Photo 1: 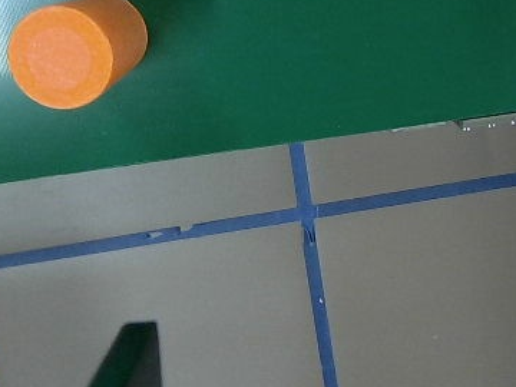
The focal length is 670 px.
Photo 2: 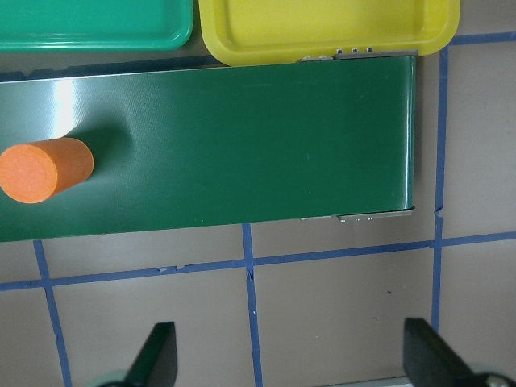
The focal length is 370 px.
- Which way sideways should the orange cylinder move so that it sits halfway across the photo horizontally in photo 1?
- Right.
